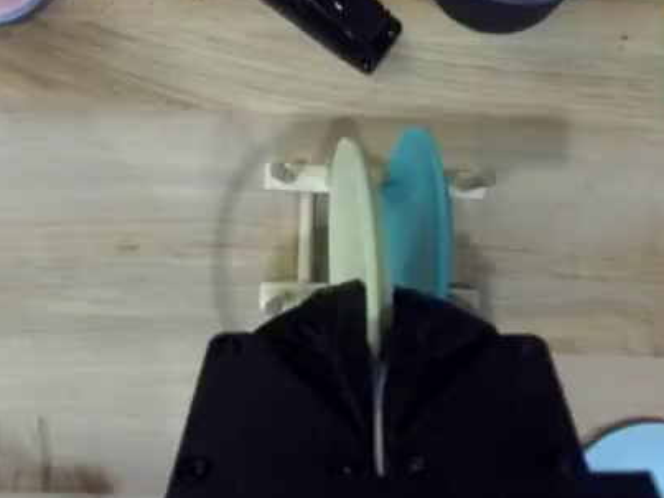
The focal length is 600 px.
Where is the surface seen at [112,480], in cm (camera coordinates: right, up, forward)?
(-12.9, -13.7, 36.5)

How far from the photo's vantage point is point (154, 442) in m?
0.364

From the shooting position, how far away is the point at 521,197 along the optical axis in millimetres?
356

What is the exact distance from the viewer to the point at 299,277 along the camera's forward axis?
0.354 m

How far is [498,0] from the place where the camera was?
11.99 inches

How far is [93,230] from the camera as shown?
360 mm

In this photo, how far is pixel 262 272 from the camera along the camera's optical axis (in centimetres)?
36.0

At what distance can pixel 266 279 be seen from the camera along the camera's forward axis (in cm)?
36.0

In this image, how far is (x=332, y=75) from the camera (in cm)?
35.5

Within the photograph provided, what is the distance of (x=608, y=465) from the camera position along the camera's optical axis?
13.98 inches

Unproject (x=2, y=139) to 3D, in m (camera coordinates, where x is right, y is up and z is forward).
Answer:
(-0.189, 0.063, 0.359)

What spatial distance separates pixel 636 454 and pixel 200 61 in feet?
1.148

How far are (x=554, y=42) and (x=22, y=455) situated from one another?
0.399 meters

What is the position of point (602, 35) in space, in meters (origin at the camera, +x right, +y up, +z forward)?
(0.162, 0.128, 0.352)

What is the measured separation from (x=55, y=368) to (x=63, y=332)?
0.022 metres

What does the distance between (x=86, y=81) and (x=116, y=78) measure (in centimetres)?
1.7

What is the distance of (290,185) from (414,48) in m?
0.110

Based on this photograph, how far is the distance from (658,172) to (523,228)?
90mm
